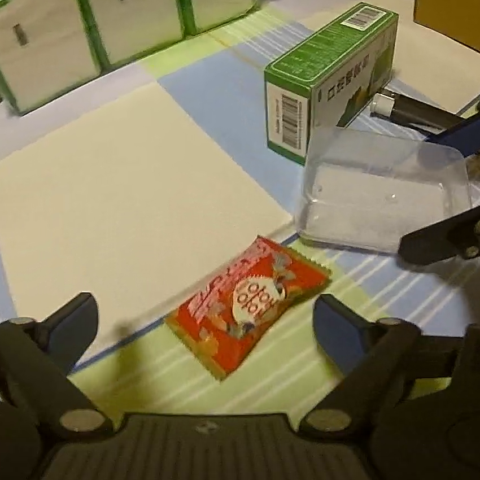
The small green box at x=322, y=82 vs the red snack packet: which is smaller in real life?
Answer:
the red snack packet
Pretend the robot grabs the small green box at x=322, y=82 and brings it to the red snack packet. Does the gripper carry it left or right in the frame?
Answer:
left
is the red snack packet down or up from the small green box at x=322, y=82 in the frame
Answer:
down
